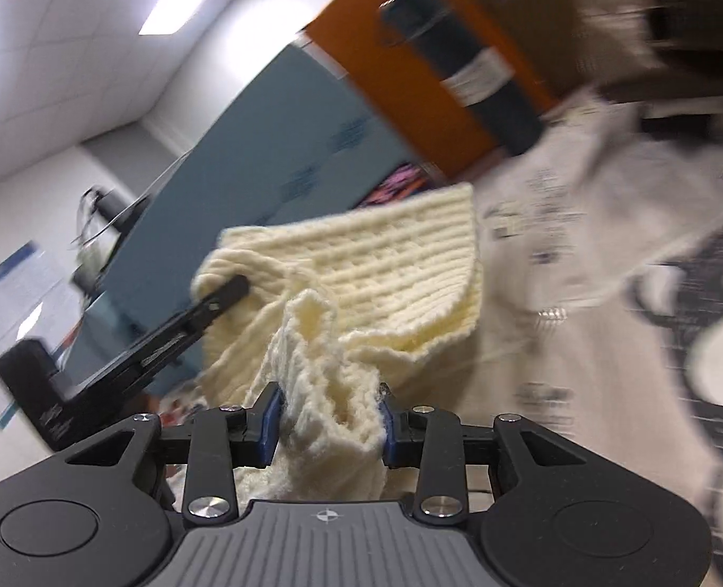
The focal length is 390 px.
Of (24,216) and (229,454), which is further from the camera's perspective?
(24,216)

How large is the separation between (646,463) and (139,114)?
15.572ft

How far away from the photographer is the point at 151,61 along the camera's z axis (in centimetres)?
282.7

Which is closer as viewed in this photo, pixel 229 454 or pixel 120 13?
pixel 229 454

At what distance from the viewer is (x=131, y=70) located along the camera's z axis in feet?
8.836

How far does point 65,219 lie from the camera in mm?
2523

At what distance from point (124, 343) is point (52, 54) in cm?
253.1

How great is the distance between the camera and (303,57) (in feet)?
1.331

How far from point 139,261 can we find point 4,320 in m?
2.470

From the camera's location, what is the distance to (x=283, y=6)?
2982 mm

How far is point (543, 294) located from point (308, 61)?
1.238 feet

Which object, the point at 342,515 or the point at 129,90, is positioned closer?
the point at 342,515

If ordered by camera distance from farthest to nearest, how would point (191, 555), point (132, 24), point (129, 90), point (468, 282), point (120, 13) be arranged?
1. point (129, 90)
2. point (132, 24)
3. point (120, 13)
4. point (468, 282)
5. point (191, 555)

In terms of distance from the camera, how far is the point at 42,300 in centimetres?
213.3

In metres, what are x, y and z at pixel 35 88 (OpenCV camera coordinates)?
(-2.212, -1.454, 1.693)

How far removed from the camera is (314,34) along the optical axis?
431mm

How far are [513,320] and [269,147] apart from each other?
0.365m

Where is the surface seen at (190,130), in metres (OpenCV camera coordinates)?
(-1.878, -1.840, 3.778)

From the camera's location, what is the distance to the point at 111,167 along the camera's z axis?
10.246 ft

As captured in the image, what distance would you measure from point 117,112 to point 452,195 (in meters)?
4.194

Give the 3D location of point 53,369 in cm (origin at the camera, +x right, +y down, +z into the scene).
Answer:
(-18.5, 4.6, 17.8)

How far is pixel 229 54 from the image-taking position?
329.2cm

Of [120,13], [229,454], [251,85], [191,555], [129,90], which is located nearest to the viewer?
[191,555]
